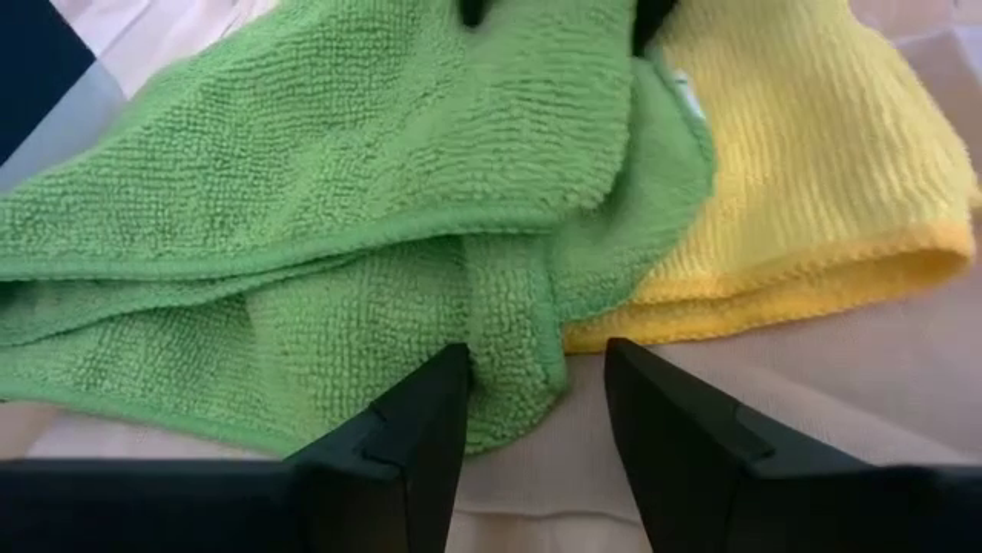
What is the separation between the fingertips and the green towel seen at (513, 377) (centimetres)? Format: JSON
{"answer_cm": 1.1}
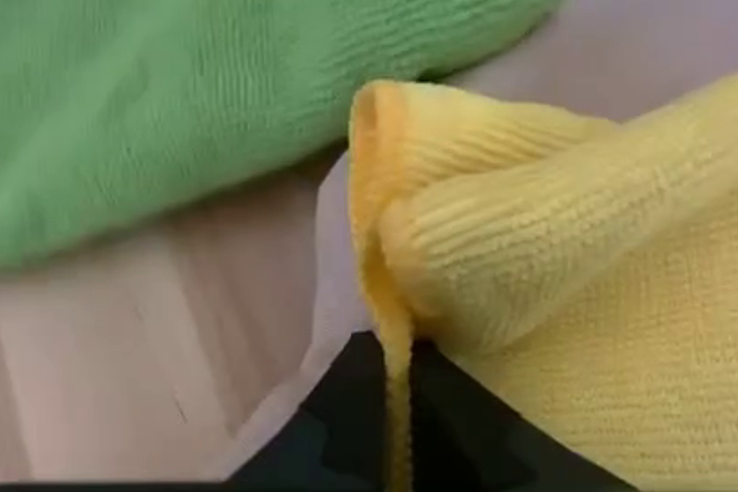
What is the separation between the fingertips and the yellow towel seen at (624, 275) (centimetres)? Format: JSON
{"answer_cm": 5.2}
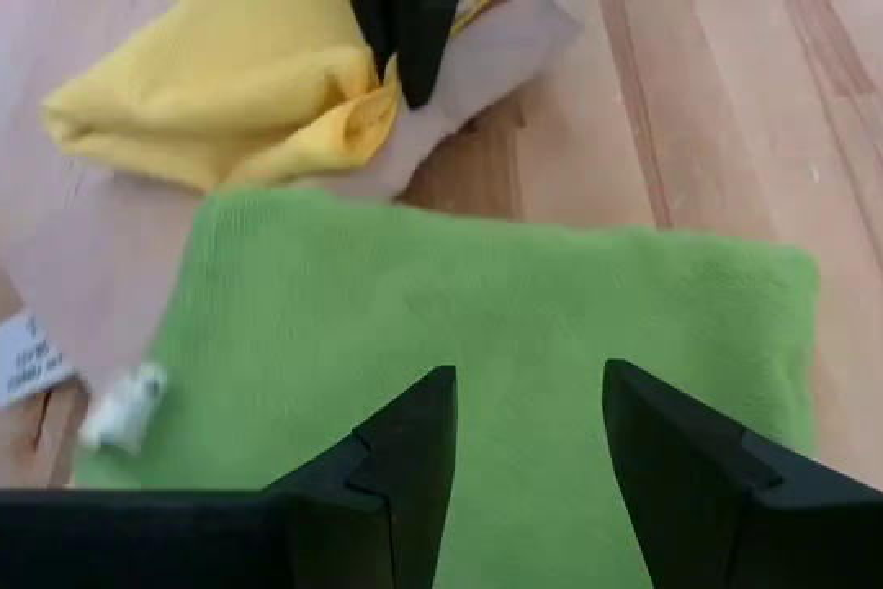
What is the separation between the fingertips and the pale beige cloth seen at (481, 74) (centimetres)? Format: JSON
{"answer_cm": 16.5}
